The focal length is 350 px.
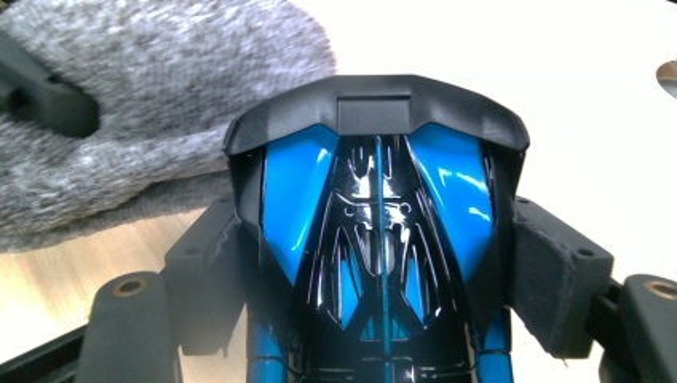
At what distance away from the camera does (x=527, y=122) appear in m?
0.22

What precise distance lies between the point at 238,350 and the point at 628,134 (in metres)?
0.25

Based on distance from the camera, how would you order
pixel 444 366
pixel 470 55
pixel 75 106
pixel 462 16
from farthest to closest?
pixel 462 16, pixel 470 55, pixel 75 106, pixel 444 366

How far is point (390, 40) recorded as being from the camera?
10.70 inches

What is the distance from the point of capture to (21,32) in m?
0.10

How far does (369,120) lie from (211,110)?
5.7cm

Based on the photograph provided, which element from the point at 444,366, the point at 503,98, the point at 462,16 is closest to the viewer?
the point at 444,366

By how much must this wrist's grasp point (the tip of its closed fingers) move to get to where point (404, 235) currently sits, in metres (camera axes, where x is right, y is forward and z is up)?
(0.005, -0.040, -0.003)

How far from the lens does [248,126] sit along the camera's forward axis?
0.08 meters

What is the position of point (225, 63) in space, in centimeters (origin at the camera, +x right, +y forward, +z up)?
(-3.3, 10.2, 3.8)

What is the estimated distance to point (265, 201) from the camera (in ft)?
0.25

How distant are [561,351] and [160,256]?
0.19 m

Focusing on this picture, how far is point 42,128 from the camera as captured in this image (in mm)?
104

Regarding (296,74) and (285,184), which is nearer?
(285,184)

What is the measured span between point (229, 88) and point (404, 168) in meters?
0.06

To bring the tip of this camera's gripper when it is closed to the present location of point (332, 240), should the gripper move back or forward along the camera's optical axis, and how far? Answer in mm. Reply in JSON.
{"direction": "back", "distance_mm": 39}

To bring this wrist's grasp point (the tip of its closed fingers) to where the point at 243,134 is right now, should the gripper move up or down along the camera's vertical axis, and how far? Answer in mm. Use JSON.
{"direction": "up", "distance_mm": 19}

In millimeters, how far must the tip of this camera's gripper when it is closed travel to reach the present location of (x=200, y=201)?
64

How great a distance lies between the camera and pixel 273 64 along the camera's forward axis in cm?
10.7

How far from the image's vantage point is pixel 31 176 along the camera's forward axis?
106 millimetres

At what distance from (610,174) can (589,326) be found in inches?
6.94

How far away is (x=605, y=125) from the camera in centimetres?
21.6

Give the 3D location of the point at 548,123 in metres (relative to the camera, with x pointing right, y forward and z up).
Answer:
(0.134, 0.219, 0.043)

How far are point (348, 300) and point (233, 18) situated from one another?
84 millimetres

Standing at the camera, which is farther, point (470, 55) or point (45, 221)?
point (470, 55)

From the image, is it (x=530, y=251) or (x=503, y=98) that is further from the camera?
(x=503, y=98)

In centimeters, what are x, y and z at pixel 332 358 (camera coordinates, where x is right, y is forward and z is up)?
(-0.1, 7.2, -3.5)
